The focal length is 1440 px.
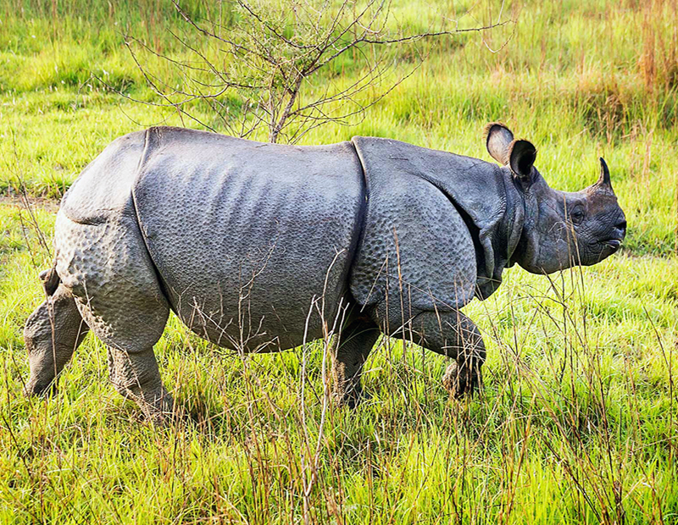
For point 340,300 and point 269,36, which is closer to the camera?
point 340,300

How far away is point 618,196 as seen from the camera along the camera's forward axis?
13078mm

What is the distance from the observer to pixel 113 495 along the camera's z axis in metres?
5.78

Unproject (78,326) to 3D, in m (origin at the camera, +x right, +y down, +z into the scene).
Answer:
(-1.25, 0.31, 6.89)

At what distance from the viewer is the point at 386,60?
16719mm

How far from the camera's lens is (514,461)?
20.6 ft

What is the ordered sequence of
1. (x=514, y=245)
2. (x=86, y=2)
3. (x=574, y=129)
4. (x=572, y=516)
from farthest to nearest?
(x=86, y=2) > (x=574, y=129) > (x=514, y=245) > (x=572, y=516)

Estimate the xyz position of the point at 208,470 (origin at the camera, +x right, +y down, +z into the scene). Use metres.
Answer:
(-0.54, 0.86, 5.96)

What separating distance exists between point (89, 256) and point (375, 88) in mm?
10002

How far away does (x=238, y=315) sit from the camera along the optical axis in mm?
6059

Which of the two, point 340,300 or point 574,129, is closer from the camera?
point 340,300

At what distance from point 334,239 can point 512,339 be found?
3.67 m

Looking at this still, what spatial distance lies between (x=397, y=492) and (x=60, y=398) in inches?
71.6

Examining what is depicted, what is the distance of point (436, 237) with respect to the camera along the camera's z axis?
20.1ft

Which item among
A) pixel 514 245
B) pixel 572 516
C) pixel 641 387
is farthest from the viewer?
pixel 641 387

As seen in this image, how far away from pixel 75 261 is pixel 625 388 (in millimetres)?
3453

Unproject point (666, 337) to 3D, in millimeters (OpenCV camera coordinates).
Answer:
(2112, 484, 9258)

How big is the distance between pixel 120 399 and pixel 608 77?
32.7ft

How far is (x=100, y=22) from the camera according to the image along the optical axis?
712 inches

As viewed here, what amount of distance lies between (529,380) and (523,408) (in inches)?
95.1

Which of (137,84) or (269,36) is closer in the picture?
(269,36)

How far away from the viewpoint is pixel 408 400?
23.9ft

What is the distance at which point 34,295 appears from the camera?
924 centimetres
